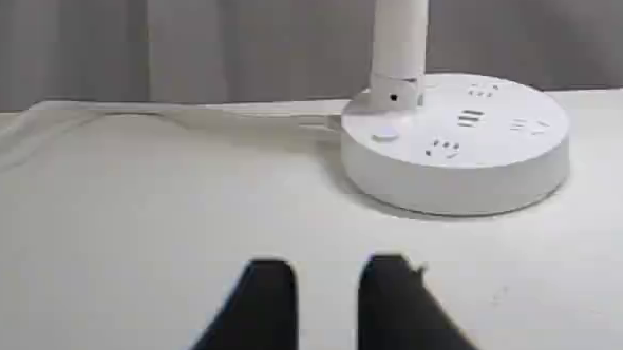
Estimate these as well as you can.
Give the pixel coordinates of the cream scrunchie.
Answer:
not in view
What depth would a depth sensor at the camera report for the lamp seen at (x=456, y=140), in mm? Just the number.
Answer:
568
